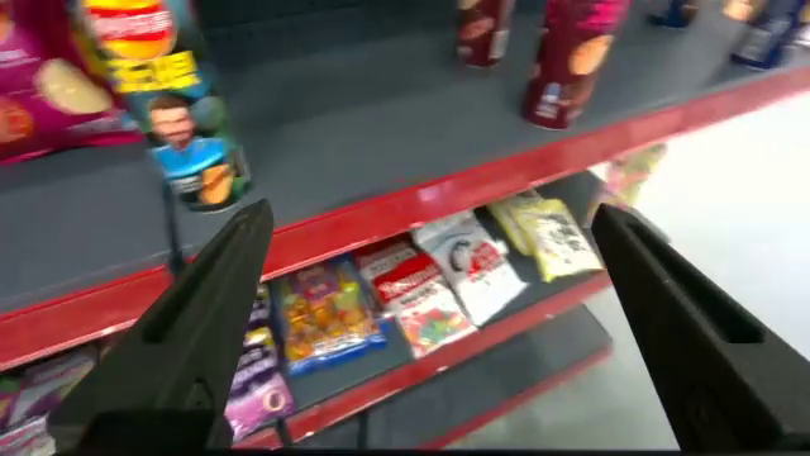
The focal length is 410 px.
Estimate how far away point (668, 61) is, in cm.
55.5
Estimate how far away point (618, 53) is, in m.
0.566
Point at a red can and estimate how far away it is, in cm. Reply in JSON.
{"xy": [479, 39], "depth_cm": 51.6}
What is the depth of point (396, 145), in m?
0.417
